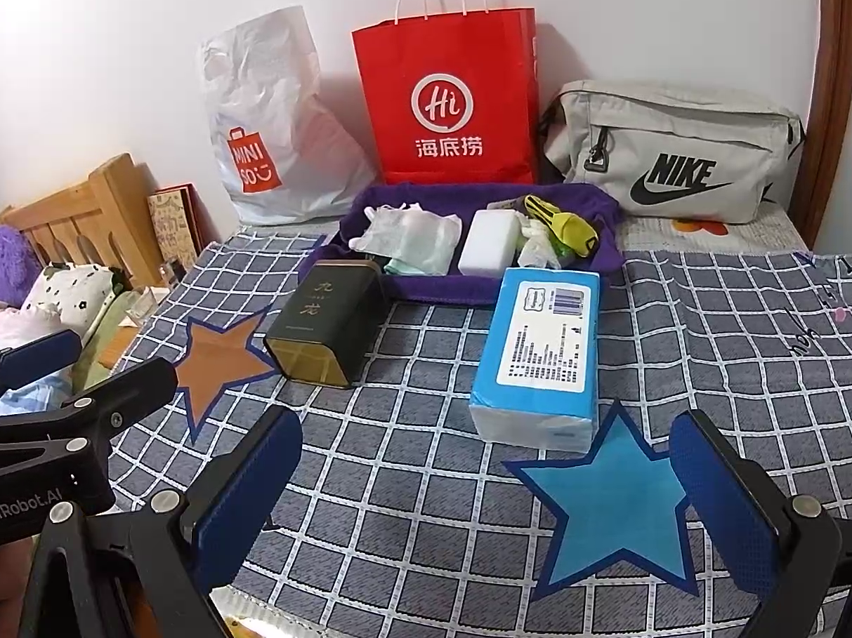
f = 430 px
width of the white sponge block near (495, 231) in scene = 58 mm.
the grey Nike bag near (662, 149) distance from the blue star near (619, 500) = 429 mm.
